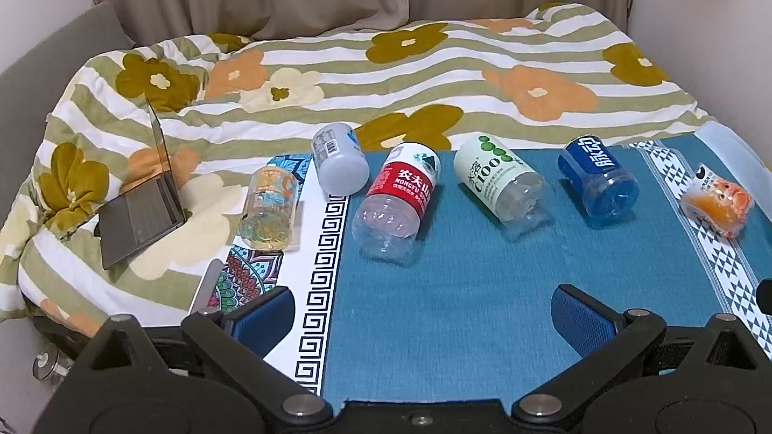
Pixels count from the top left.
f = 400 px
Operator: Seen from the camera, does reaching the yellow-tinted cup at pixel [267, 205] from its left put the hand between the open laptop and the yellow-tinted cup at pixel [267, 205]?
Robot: Yes
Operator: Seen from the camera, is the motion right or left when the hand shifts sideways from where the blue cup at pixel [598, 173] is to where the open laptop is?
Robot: Left
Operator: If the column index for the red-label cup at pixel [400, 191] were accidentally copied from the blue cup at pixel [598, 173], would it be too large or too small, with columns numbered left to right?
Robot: Too large
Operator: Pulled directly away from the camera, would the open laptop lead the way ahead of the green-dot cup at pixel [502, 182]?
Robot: Yes
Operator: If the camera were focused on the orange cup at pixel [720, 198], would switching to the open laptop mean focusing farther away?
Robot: Yes
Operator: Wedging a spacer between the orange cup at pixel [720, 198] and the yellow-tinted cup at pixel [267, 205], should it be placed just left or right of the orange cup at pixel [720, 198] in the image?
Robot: Left
